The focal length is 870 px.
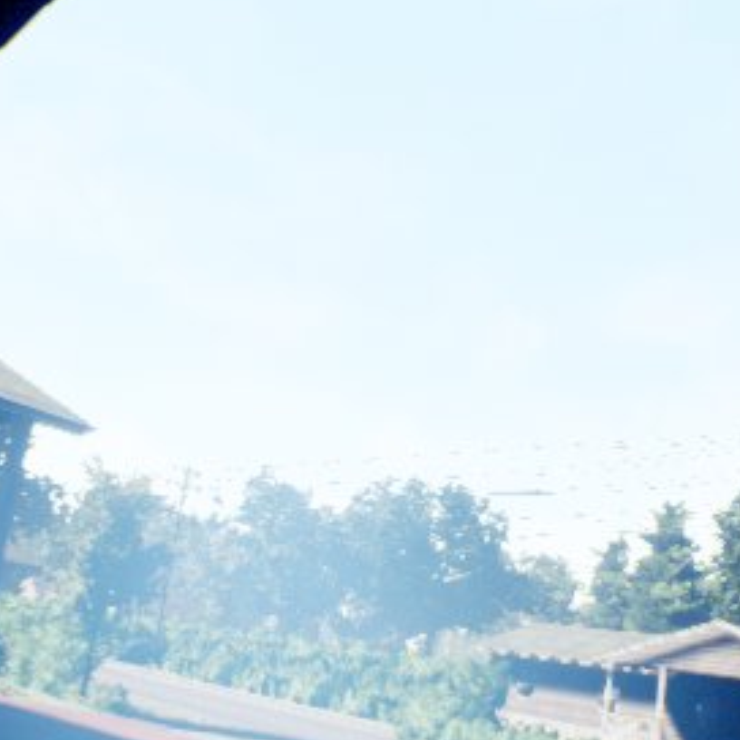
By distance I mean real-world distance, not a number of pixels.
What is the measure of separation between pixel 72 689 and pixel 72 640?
1.43 meters

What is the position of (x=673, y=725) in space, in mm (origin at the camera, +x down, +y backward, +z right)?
(17829, -42277, 14937)

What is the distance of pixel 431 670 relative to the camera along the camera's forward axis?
116 ft

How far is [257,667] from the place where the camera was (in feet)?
138

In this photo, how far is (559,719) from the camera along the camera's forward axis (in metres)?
46.2

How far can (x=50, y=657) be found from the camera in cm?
2410

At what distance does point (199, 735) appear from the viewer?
68.2ft

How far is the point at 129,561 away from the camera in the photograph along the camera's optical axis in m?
23.3

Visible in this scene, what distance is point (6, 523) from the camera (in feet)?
35.4

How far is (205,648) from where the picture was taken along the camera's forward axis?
45549mm

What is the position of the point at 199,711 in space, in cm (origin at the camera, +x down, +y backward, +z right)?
(1176, -2792, -582)

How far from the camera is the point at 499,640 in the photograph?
50.8 m

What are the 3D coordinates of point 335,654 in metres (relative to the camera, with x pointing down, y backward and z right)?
(13.55, -39.34, -1.64)
